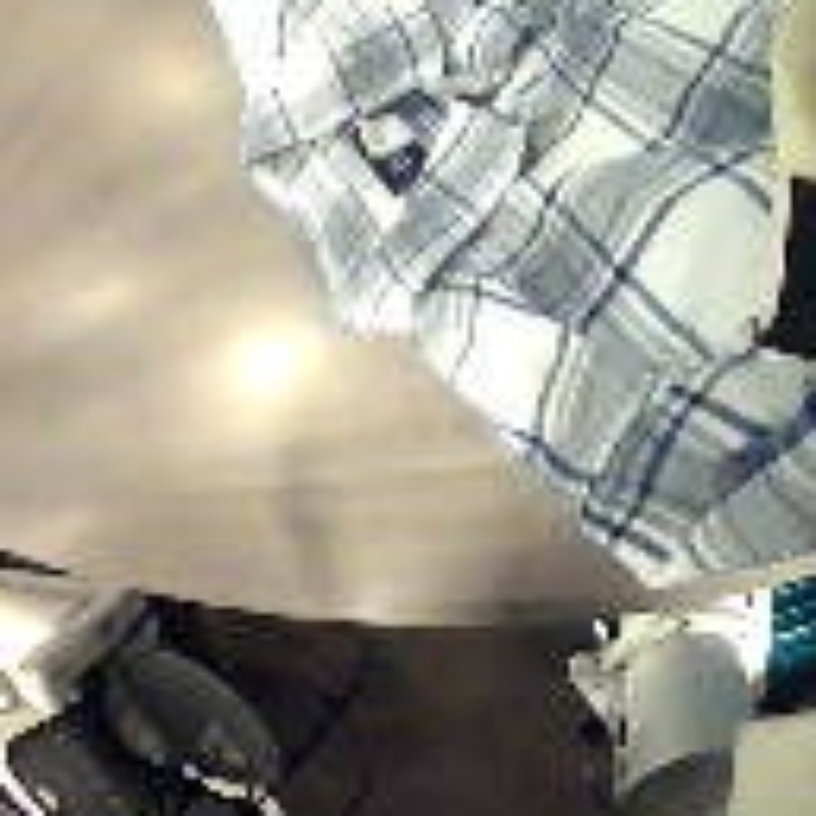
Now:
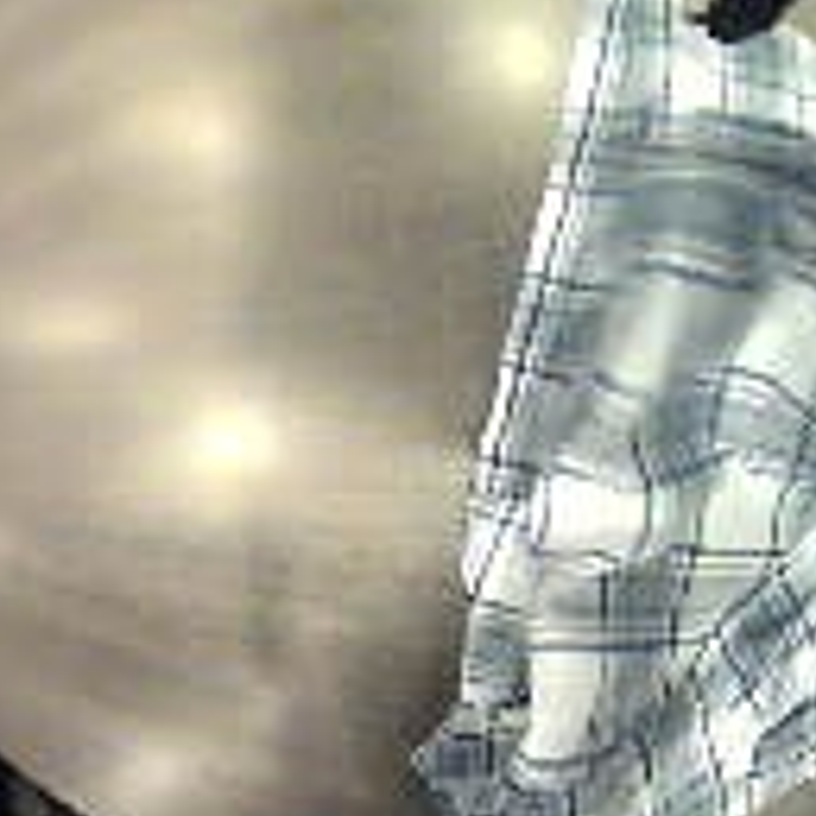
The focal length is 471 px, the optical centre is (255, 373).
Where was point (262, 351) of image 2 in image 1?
[122, 32]
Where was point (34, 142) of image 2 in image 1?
out of view
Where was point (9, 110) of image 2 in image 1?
out of view
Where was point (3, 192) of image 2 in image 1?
out of view
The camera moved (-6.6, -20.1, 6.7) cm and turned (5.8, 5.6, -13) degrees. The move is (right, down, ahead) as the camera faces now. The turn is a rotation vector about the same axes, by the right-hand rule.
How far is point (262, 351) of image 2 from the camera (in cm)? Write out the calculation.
In image 1: (122, 32)
Lens distortion: too large to triangulate
Depth: about 20.5 cm
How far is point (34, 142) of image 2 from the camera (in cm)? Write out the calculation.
In image 1: out of view, so can't triangulate
Depth: about 27.9 cm
